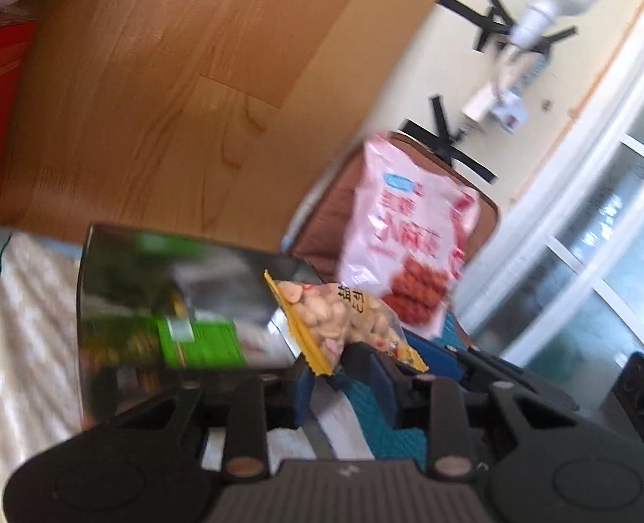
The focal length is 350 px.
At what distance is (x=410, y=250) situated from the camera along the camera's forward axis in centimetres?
40.2

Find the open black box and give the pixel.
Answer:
[150,285]

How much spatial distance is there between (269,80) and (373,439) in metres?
0.349

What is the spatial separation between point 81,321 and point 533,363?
2.153 feet

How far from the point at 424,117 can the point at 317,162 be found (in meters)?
0.157

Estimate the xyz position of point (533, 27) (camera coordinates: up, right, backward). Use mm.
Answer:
(256, 217, -264)

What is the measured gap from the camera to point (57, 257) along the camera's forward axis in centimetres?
25.7

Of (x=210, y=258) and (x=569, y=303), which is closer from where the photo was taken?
(x=210, y=258)

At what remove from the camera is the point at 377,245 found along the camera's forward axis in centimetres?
39.3

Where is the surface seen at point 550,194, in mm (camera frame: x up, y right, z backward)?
(134, 431, -564)

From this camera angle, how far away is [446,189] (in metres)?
0.446

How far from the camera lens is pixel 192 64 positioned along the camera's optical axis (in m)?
0.271

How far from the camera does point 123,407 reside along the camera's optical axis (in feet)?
0.517

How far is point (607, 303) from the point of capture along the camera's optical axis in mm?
440

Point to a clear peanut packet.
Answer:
[334, 318]

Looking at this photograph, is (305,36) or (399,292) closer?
(305,36)

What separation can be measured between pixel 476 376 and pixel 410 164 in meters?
0.278

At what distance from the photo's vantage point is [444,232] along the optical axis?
43.5 cm

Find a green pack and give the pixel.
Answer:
(202, 337)

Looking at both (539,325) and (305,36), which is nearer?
(305,36)
